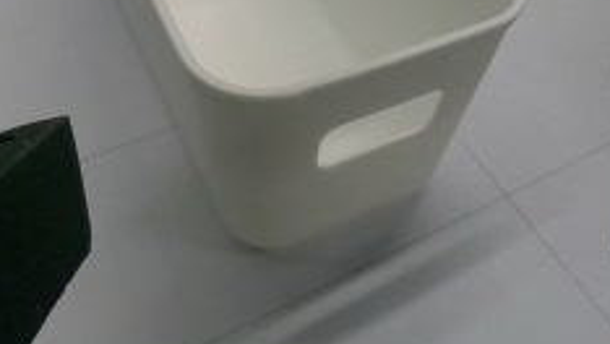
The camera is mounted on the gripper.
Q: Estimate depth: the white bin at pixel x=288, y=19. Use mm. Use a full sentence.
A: From the lens, the white bin at pixel x=288, y=19 is about 282 mm away.
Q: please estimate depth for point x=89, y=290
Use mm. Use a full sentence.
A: The scene depth at point x=89, y=290 is 202 mm.
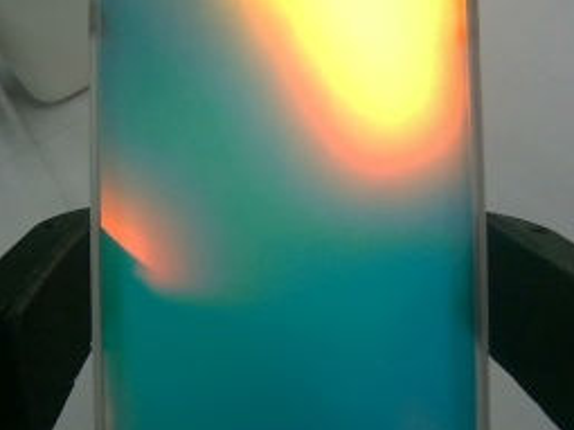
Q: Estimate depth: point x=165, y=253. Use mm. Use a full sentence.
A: From the lens, point x=165, y=253 is about 76 mm away.
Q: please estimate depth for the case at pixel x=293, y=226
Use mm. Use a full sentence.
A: The scene depth at the case at pixel x=293, y=226 is 81 mm.
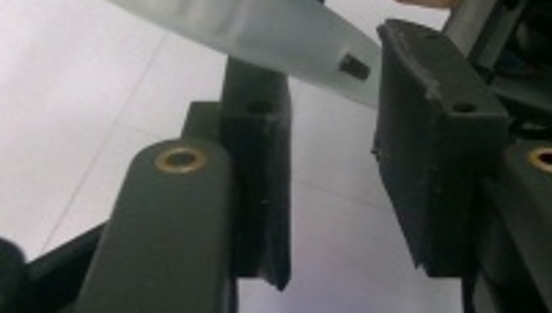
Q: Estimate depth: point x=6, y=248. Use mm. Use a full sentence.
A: From the lens, point x=6, y=248 is about 63 mm away.
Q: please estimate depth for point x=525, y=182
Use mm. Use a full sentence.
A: The scene depth at point x=525, y=182 is 72 mm.
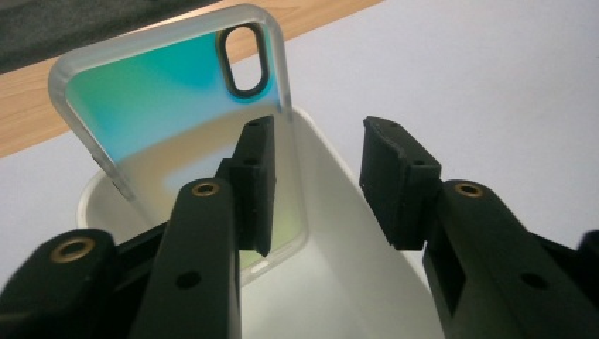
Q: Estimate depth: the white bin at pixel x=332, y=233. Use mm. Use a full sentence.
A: From the lens, the white bin at pixel x=332, y=233 is about 174 mm away.
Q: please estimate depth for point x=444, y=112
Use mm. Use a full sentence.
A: The scene depth at point x=444, y=112 is 268 mm.
